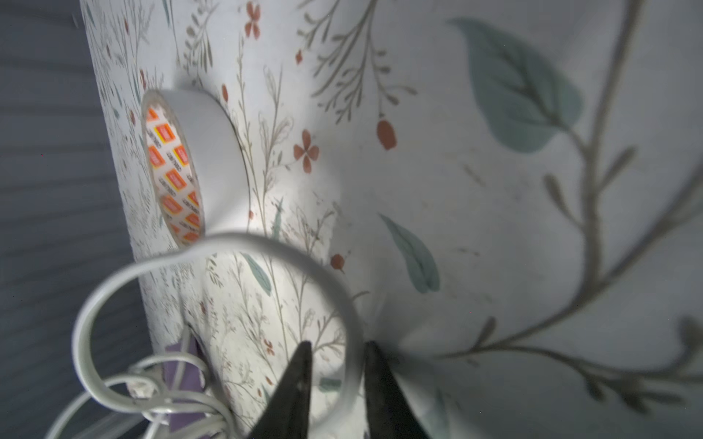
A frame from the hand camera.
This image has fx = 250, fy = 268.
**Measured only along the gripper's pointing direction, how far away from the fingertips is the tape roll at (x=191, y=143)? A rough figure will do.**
5 centimeters

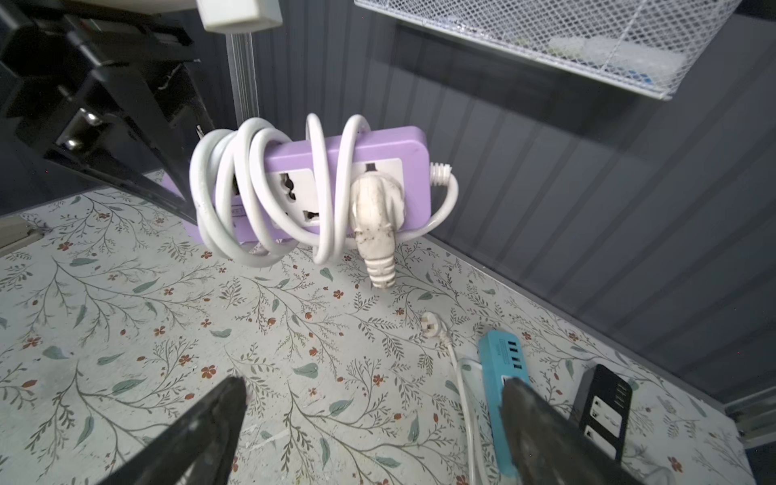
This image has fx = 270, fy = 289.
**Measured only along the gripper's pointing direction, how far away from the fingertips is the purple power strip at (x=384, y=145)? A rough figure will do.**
8 centimeters

